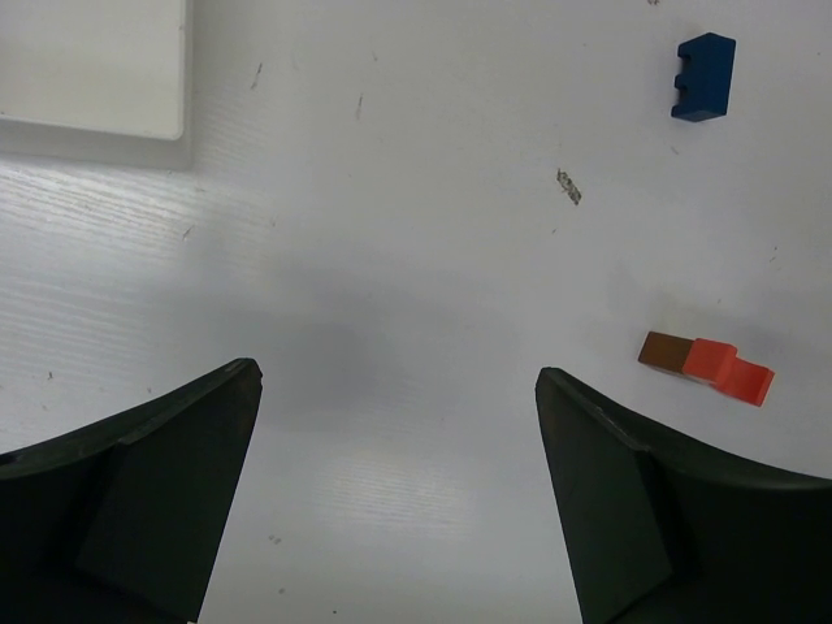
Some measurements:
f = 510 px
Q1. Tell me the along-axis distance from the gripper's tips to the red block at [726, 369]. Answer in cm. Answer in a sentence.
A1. For the fingertips to be even with the red block at [726, 369], the arm must advance 12.3 cm.

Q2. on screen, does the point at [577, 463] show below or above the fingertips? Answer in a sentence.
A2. In the 2D image, the point at [577, 463] is below the fingertips.

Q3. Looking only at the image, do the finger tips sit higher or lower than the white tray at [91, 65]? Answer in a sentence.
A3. In the image, the finger tips appear lower than the white tray at [91, 65].

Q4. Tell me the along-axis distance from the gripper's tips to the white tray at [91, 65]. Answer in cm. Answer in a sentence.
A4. For the fingertips to be even with the white tray at [91, 65], the arm must advance 19.3 cm.

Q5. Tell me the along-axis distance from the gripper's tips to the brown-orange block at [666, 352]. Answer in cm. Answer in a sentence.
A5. For the fingertips to be even with the brown-orange block at [666, 352], the arm must advance 16.7 cm.

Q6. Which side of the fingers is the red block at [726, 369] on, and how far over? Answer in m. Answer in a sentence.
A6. To line the gripper up with the red block at [726, 369], it needs to move 0.229 m to the right.

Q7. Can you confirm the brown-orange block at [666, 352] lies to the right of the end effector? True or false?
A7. True.

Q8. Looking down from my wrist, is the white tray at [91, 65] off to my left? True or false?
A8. True.

